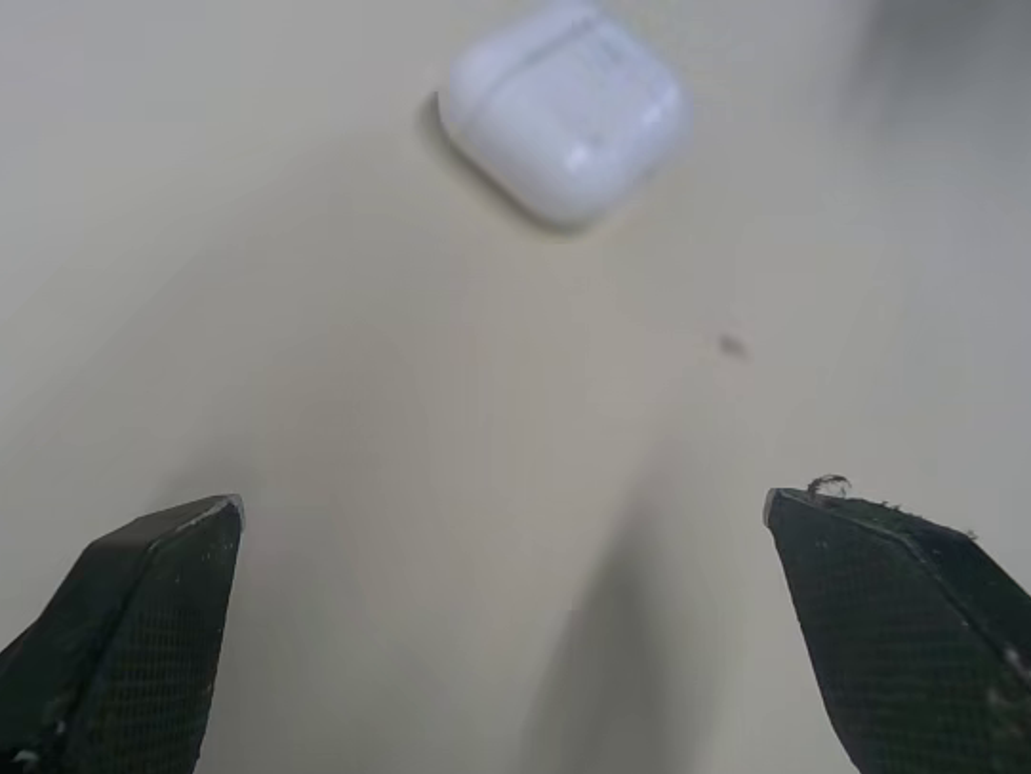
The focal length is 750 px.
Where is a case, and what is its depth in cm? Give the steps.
Location: (563, 107)
Edges: (488, 37), (640, 182)
Size in pixels = sqrt((640 - 488)^2 + (182 - 37)^2) = 210 px
True size ≈ 4.5 cm
Depth = focal length * true size / size in pixels = 750 * 4.5 / 210 = 16.1 cm
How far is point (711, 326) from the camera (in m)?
0.159
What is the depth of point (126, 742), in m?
0.066
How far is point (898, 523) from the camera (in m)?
0.078
